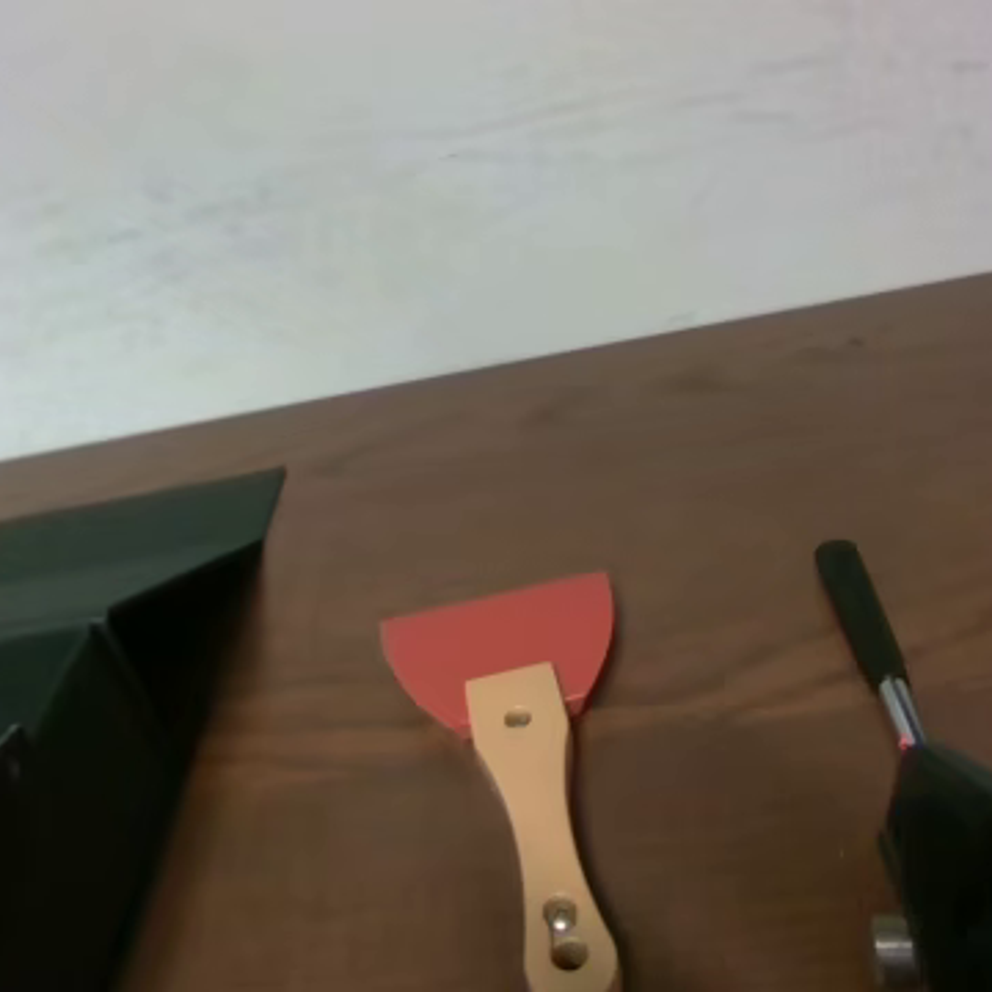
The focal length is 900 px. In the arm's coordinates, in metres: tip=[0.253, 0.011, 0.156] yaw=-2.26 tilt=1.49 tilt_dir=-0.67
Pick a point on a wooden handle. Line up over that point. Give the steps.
Wooden handle: pixel (530, 759)
Spot straight below the gripper: below the picture
Gap right in the picture ≈ -0.010 m
Gap up in the picture ≈ 0.151 m
Picture right, in the arm's axes = (cos(yaw), sin(yaw)) = (cos(-2.26), sin(-2.26)) = (-0.636, -0.772)
Picture up, in the arm's axes = (-sin(yaw), cos(yaw)) = (0.772, -0.636)
Move = gap right × picture right + gap up × picture up = -0.010 × (-0.636, -0.772) + 0.151 × (0.772, -0.636) = (0.123, -0.088) m
Goal = tip + move = (0.253, 0.011) + (0.123, -0.088) = (0.376, -0.077) m
Distance to move = √(0.123² + (-0.088)²) = 0.151 m
Lined up before moving (within 0.02 m)? 0.151 ≥ 0.02, so no
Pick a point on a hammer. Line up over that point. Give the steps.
Hammer: pixel (872, 640)
Spot straight below the gripper: below the picture
Gap right in the picture ≈ 0.115 m
Gap up in the picture ≈ 0.187 m
Picture right, in the arm's axes = (cos(yaw), sin(yaw)) = (cos(-2.26), sin(-2.26)) = (-0.636, -0.772)
Picture up, in the arm's axes = (-sin(yaw), cos(yaw)) = (0.772, -0.636)
Move = gap right × picture right + gap up × picture up = 0.115 × (-0.636, -0.772) + 0.187 × (0.772, -0.636) = (0.071, -0.208) m
Goal = tip + move = (0.253, 0.011) + (0.071, -0.208) = (0.324, -0.197) m
Distance to move = √(0.071² + (-0.208)²) = 0.220 m
Lined up before moving (within 0.02 m)? 0.220 ≥ 0.02, so no
